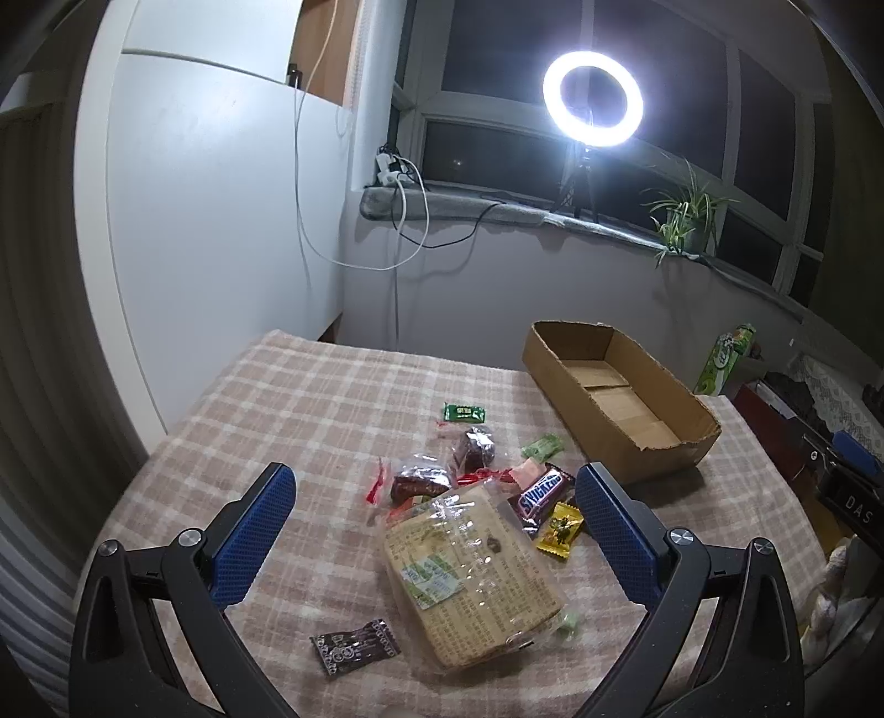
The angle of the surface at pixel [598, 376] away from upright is 88 degrees.
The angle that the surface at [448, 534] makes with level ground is 16 degrees.
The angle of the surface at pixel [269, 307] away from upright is 1 degree.
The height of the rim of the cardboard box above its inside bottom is 5.9 centimeters.
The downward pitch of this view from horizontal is 30 degrees.
